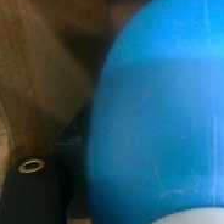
1. Check: the blue bottle at 201,126 nearer than 3cm to camera?
nope
2. What distance separates the spot at 140,174 from the camera? (in centimetres) Answer in a sentence.
As far as I can tell, the spot at 140,174 is 6.3cm from the camera.
3. Tell me the distance from the viewpoint to the spot at 160,158. (in centimetres) Answer in a sentence.
The camera sees the spot at 160,158 at a depth of 6.1cm.
4. how far is it the spot at 144,200 to the blue bottle at 201,126
(in centimetres) Answer in a sentence.
The real-world distance between the spot at 144,200 and the blue bottle at 201,126 is approximately 2.2cm.
